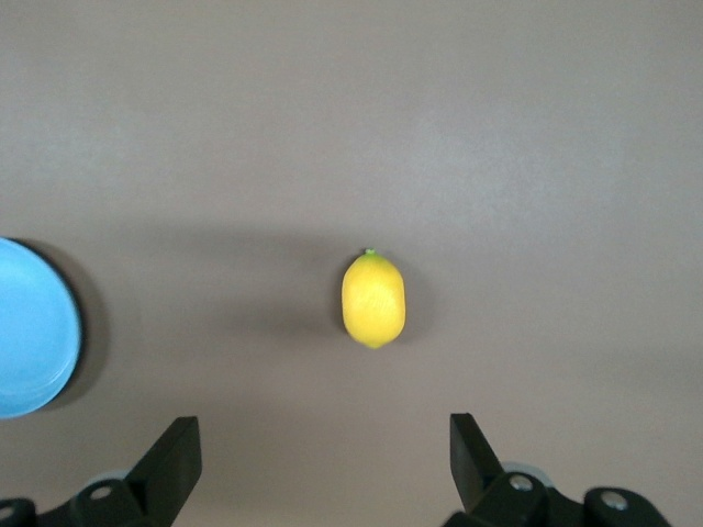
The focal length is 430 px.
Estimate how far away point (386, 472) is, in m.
0.460
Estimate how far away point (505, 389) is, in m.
0.437
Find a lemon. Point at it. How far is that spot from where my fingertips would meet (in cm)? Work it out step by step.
Where the fingertips would meet: at (326, 420), depth ≈ 16.4 cm
Lemon: at (374, 300), depth ≈ 37.2 cm
Ahead = object depth - fingertip depth = 37.2 - 16.4 = 20.8 cm
Right of the fingertips ≈ 2.8 cm
Down from the fingertips ≈ -2.9 cm
Total distance = √(ahead² + right² + down²) = √(20.8² + 2.8² + (-2.9)²) = 21.2 cm
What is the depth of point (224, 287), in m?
0.445
